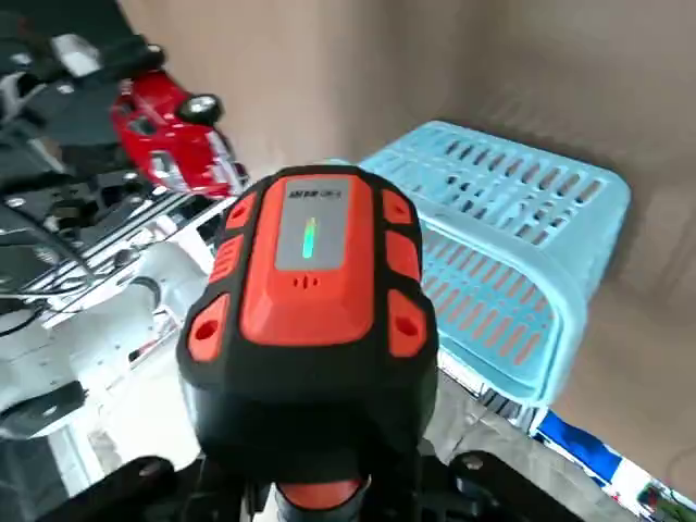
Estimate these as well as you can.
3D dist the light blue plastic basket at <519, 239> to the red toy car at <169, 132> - 0.256 m
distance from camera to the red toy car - 0.187 m
